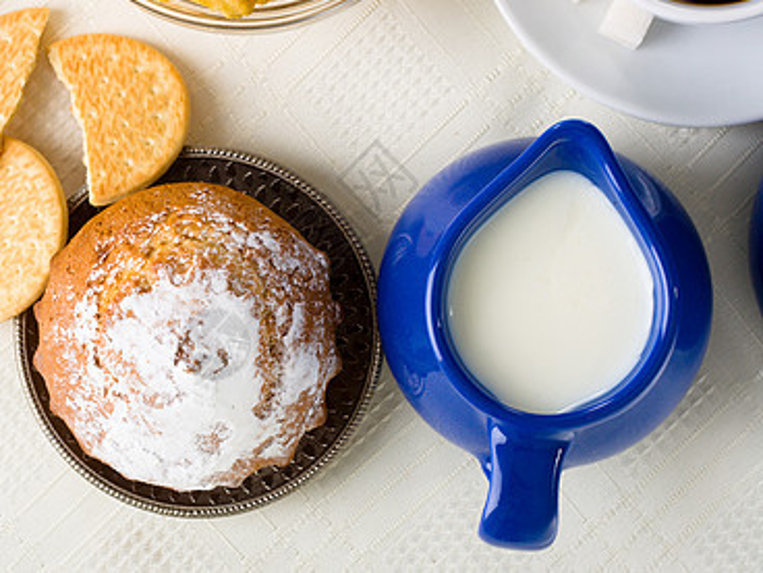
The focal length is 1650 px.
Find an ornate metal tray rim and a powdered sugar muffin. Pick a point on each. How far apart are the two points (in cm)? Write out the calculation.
Ornate metal tray rim: at (283, 486), depth ~ 53.6 cm
Powdered sugar muffin: at (187, 337), depth ~ 49.5 cm
Offset in the image plane ~ 5.8 cm
Depth offset = 53.6 - 49.5 = 4.1 cm
Distance = sqrt(offset in the image plane**2 + depth offset**2) = sqrt(5.8**2 + 4.1**2) = 7.1 cm
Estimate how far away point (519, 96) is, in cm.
53.9
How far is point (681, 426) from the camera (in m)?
0.543
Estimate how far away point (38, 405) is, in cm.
54.0
